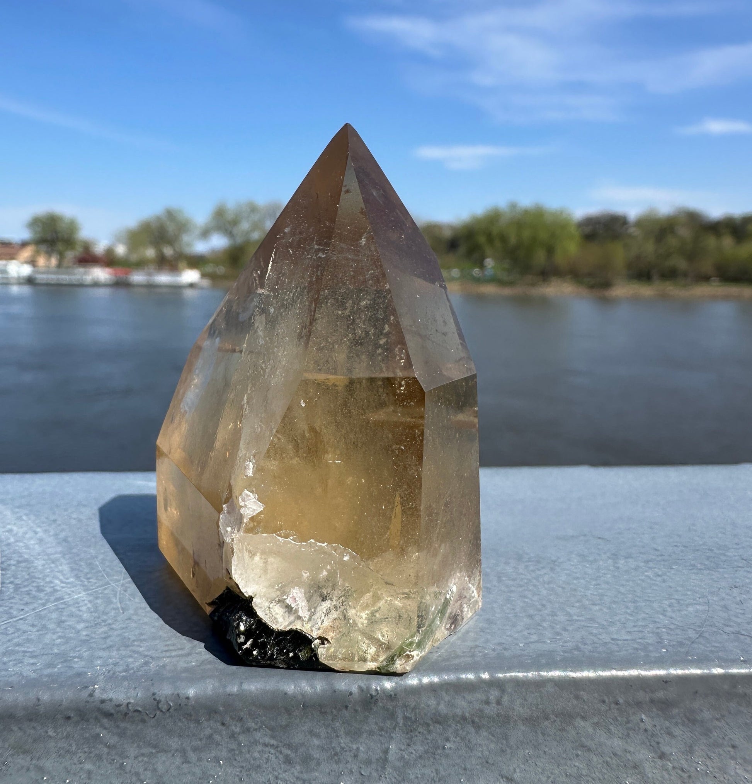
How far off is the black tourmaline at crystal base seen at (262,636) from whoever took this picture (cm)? ~11.7 cm.
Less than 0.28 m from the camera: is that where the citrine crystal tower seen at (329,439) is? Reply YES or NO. YES.
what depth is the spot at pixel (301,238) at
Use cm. ~12.8 cm.
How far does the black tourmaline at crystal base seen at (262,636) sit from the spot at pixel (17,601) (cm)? ~3.8 cm.
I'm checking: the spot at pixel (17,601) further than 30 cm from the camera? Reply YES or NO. NO.
